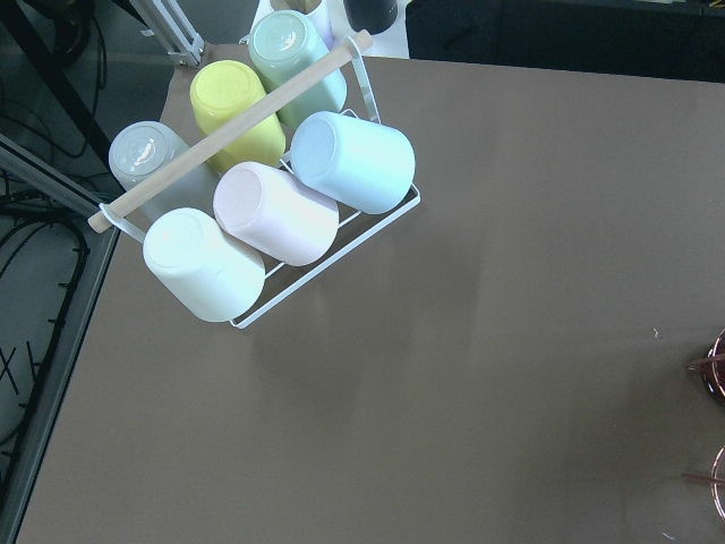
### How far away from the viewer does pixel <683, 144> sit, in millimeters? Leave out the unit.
505

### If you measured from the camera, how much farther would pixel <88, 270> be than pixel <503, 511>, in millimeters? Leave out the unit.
984

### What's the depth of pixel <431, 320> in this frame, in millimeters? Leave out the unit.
498

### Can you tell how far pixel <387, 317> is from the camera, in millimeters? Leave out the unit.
505

